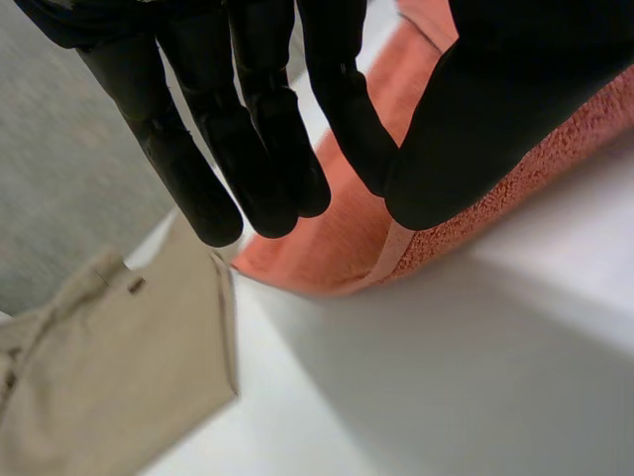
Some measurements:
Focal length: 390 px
How much deeper does pixel 143,185 sit in the image than pixel 1,363? Round it.
Around 24 cm, I think.

What distance separates pixel 59,82 from the camera? Round it.
It's about 48 cm away.

Roughly how much farther back than pixel 523,297 is pixel 156,451? Round it.
I'd say 5 cm.

Say how far pixel 523,297 is from pixel 110,370. Round it.
That's roughly 25 cm.

Is it the case that pixel 406,330 is closer to the camera than pixel 110,370?
Yes.

